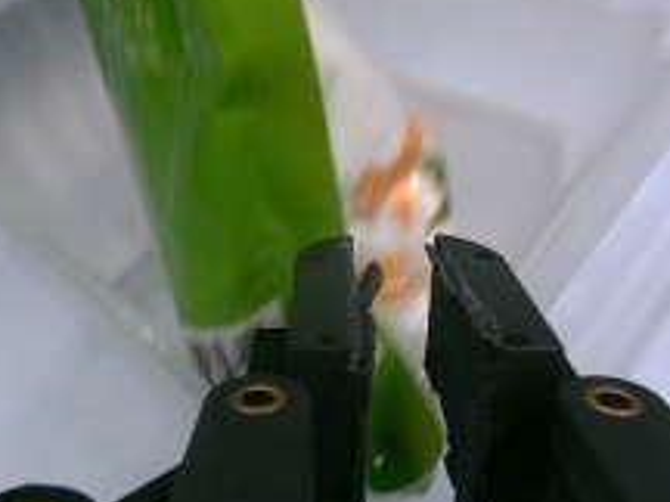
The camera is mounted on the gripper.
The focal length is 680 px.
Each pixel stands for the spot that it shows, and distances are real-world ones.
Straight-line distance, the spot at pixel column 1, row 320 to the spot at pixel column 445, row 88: 18 centimeters.
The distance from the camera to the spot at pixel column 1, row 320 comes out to 23 centimeters.
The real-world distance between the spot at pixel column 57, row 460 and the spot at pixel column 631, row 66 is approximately 24 centimeters.
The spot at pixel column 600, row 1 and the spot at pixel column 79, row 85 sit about 20 centimeters from each other.
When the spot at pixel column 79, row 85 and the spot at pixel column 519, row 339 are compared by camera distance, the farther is the spot at pixel column 79, row 85.
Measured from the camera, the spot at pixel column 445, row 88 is 26 centimeters away.
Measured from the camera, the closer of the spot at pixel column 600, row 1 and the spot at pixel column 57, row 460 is the spot at pixel column 57, row 460.
